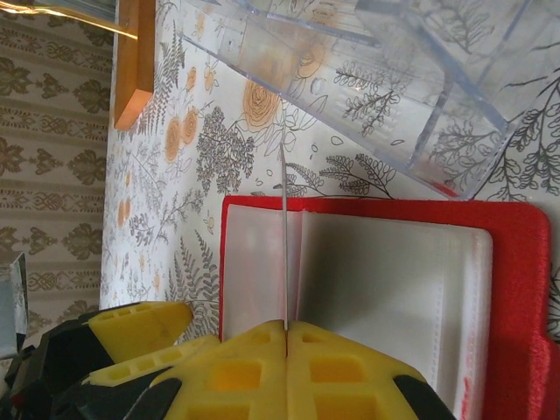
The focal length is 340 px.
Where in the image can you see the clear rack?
[394, 78]

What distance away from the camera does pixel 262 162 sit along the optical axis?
18.0cm

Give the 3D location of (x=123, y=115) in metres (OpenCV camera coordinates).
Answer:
(-0.194, -0.114, 0.414)

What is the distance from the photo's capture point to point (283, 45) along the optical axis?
17.0 centimetres

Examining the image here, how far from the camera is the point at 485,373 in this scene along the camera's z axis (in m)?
0.083

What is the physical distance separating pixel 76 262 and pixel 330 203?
633mm

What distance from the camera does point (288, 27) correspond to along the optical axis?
0.167 m

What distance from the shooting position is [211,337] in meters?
0.183

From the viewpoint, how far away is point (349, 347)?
7.4 centimetres

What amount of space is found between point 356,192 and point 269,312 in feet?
0.206

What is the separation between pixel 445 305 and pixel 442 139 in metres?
0.047

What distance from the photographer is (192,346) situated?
17.3cm

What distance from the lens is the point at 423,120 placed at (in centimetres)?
10.5

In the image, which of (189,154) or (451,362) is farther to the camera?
(189,154)

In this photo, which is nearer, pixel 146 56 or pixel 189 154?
pixel 189 154

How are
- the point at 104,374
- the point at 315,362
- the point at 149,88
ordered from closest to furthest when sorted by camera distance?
1. the point at 315,362
2. the point at 104,374
3. the point at 149,88

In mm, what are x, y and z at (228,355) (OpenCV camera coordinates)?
(-11, 31, 72)

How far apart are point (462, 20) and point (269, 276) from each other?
11.1cm
